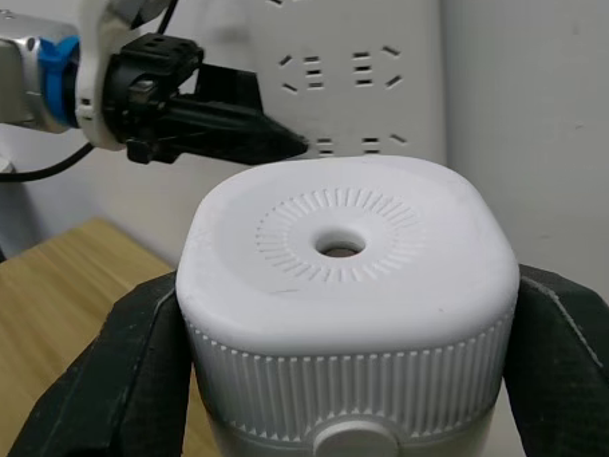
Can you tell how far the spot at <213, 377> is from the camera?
0.078 m.
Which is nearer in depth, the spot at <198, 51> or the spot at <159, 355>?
The spot at <159, 355>.
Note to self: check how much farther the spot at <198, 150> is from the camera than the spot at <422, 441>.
0.184 m.
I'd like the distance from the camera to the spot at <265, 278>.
0.078 m.
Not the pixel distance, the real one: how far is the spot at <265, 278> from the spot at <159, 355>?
0.019 m.
